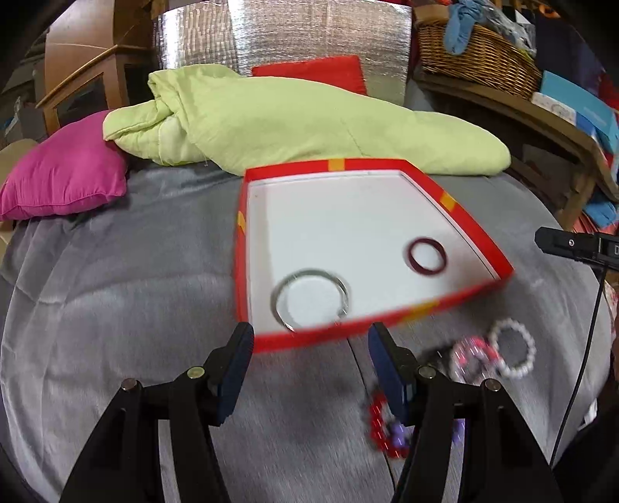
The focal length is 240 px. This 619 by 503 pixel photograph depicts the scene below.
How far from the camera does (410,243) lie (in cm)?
23.5

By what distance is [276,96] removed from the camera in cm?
30.4

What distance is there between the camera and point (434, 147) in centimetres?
36.0

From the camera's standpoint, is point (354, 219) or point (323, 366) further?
point (354, 219)

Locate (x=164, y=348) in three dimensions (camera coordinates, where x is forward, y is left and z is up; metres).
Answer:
(0.166, 0.123, -0.070)

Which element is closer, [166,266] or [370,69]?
[166,266]

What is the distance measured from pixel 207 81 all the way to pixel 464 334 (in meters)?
0.53

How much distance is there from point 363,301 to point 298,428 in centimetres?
11.5

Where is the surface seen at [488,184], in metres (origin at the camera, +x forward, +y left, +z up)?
(0.393, -0.396, 0.179)

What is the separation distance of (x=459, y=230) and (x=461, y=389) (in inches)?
10.03

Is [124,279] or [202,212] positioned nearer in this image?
[124,279]

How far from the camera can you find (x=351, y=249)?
0.784ft

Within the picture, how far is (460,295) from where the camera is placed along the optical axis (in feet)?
0.55

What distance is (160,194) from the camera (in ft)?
1.22

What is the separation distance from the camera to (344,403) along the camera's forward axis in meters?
0.14

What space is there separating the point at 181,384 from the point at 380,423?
0.13 meters

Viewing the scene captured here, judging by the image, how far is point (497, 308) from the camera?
18.3cm

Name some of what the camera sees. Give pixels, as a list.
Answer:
- bead bracelets (510,348)
- red tray (387,317)
- silver foil panel (320,42)
